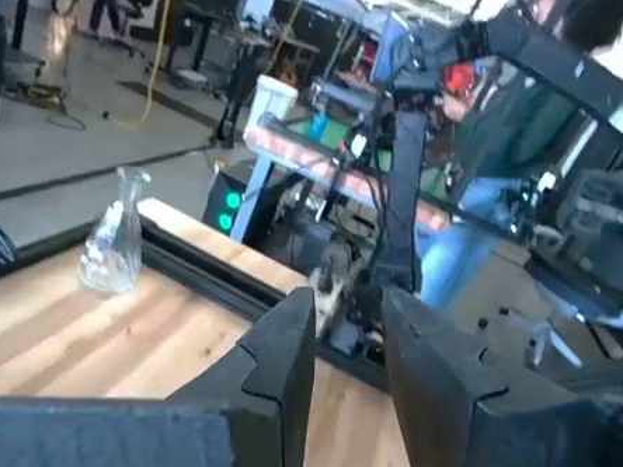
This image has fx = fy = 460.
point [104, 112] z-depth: 3887 mm.
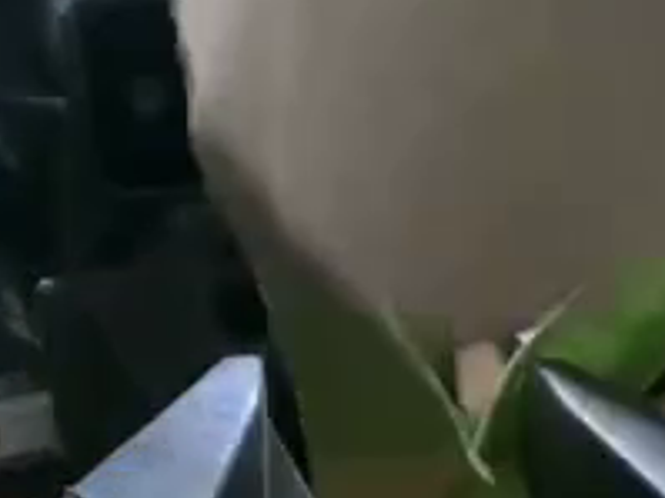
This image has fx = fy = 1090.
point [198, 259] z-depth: 199 mm.
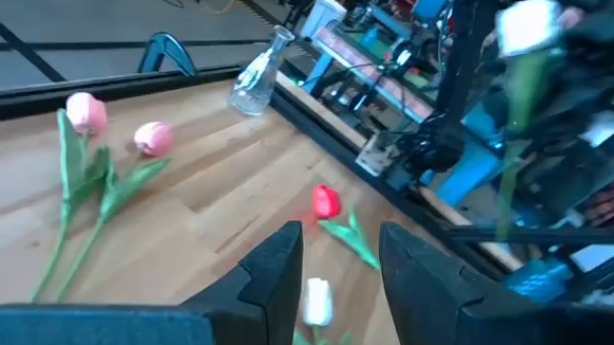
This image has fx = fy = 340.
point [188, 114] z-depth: 494 mm.
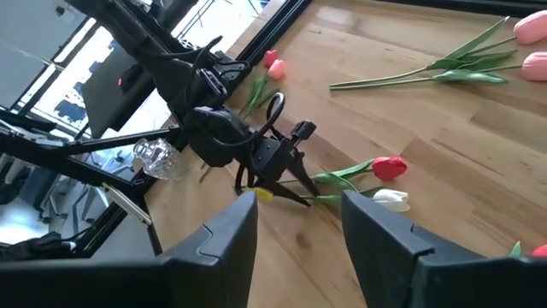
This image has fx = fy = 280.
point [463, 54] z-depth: 420 mm.
